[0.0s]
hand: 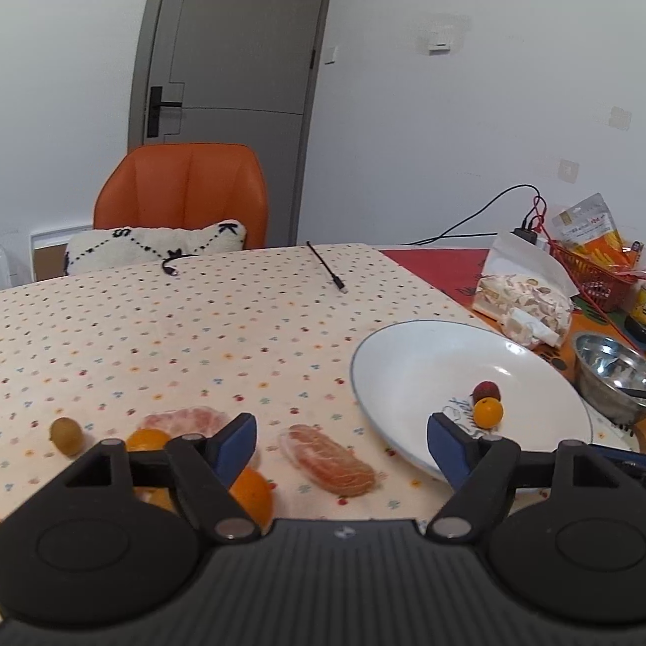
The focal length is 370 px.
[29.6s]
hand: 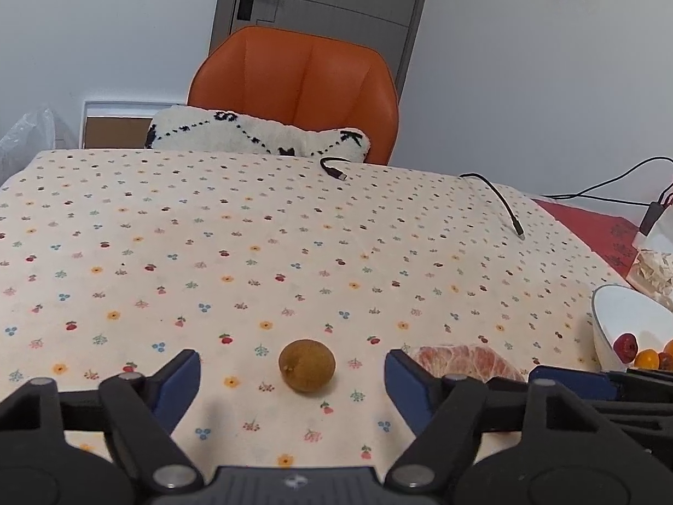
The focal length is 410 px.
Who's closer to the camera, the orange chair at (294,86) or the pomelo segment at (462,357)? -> pomelo segment
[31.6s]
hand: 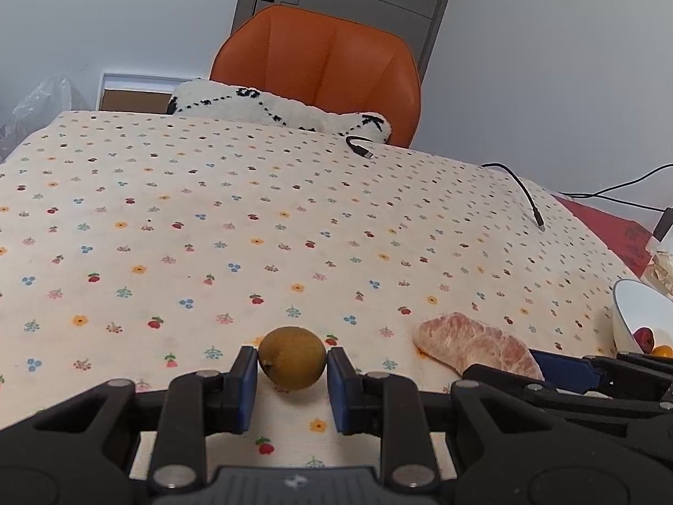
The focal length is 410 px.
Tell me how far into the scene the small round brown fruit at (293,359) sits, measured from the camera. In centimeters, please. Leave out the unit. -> 15.1
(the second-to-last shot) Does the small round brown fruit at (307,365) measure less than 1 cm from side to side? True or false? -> False
